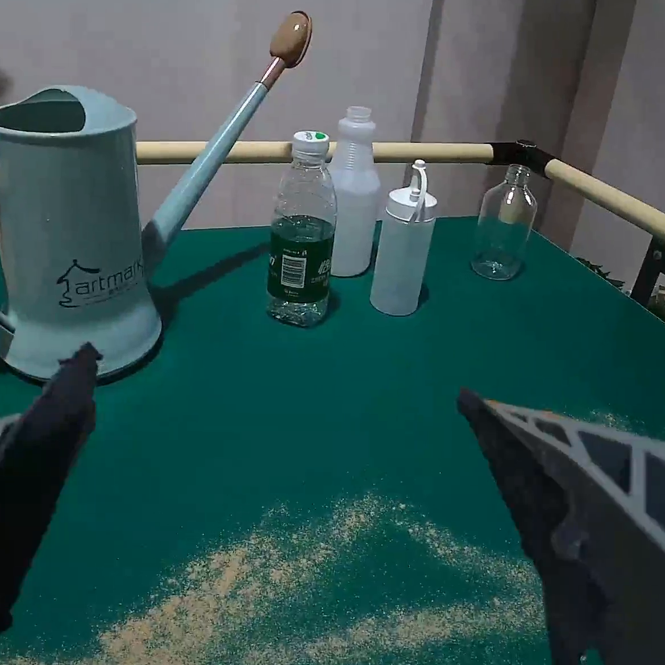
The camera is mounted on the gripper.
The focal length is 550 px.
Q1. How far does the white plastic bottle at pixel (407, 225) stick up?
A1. I'd say 13.2 cm.

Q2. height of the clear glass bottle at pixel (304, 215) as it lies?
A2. Its top is 17.6 cm up.

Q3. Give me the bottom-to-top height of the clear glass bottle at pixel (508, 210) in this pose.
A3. It's 12.1 cm tall.

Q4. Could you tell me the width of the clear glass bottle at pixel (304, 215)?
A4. About 5.7 cm, judging by the image.

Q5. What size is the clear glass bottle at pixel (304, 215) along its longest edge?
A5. It measures roughly 18.7 cm.

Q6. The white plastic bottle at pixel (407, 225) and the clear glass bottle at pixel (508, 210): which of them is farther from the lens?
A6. The clear glass bottle is further.

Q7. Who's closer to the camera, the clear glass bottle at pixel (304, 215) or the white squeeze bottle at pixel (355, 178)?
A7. The clear glass bottle is the nearer one.

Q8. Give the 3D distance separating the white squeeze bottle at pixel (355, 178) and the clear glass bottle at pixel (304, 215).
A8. It's about 12.7 cm.

